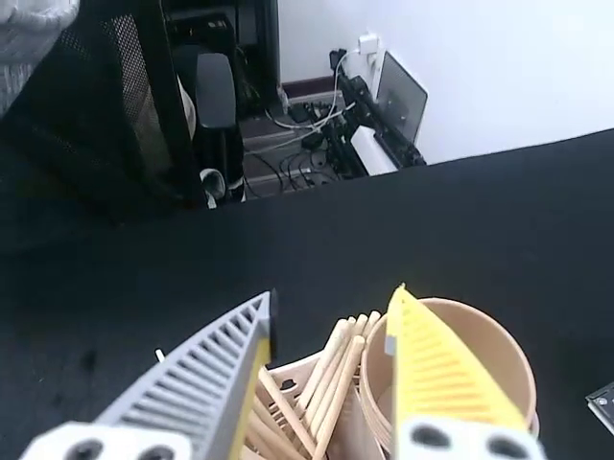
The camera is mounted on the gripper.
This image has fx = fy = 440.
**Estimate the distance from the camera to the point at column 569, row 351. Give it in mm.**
396

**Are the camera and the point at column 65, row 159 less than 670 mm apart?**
yes

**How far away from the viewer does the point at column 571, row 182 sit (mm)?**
527

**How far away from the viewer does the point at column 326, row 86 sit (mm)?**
1536

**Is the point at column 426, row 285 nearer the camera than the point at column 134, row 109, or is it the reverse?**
point at column 426, row 285

